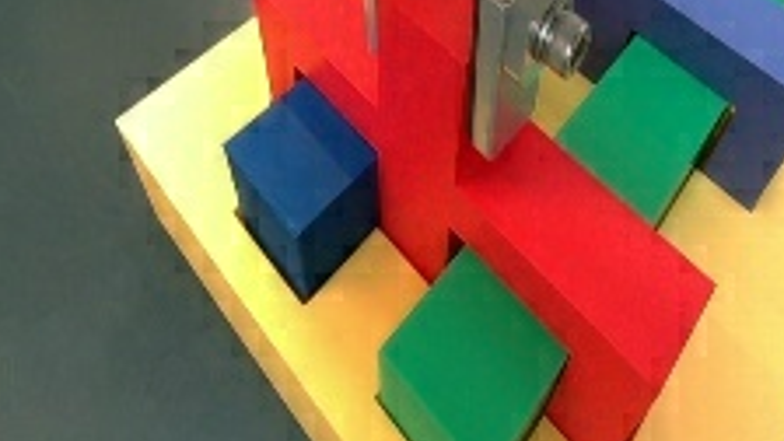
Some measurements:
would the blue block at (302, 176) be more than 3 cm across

yes

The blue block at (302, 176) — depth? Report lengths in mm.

I'd estimate 167 mm.

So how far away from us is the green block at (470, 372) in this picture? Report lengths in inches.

Approximately 5.6 in.

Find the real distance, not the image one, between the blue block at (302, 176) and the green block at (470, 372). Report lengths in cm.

They're about 6.7 cm apart.

